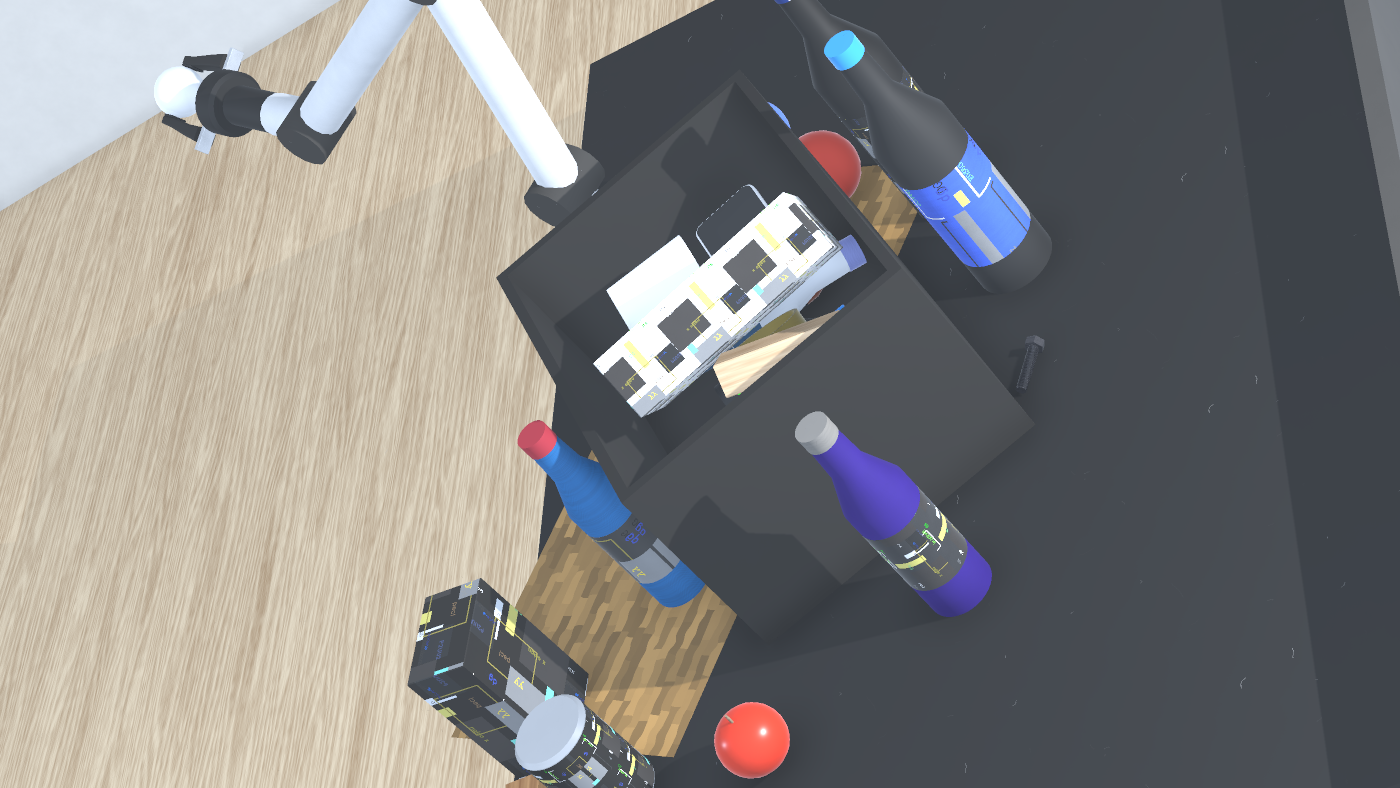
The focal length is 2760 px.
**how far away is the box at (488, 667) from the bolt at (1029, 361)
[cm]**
54 cm

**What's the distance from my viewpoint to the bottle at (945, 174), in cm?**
240 cm

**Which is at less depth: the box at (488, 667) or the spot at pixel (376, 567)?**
the box at (488, 667)

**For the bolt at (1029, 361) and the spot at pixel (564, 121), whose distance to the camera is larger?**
the spot at pixel (564, 121)

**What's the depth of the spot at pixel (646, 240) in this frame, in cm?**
262 cm

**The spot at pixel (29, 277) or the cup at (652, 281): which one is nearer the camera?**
the cup at (652, 281)

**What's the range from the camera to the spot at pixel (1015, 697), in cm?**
220 cm

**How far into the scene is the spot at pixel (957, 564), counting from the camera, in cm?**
226 cm

